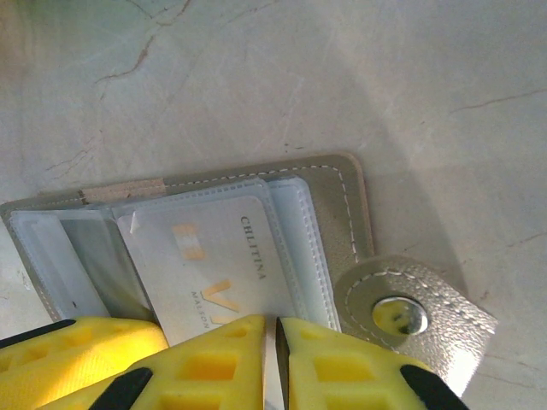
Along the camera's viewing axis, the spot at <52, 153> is 0.129 m out.
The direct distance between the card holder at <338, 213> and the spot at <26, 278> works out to 0.184 m.
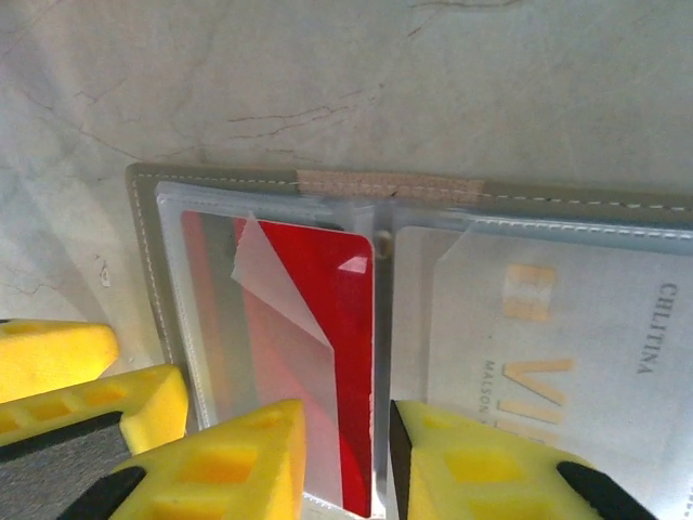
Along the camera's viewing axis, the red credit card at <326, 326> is 0.107 m out.
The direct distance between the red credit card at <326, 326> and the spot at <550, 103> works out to 0.069 m.
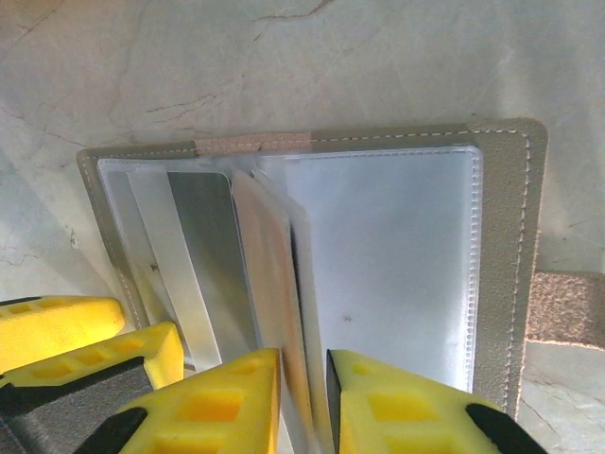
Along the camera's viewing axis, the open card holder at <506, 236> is 0.098 m out.
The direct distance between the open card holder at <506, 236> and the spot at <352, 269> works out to 0.043 m.
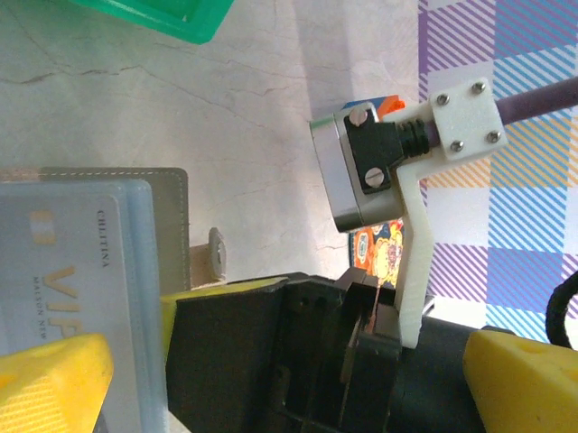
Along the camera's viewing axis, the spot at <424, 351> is 0.104 m out.
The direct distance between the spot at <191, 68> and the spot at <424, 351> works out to 0.176 m.
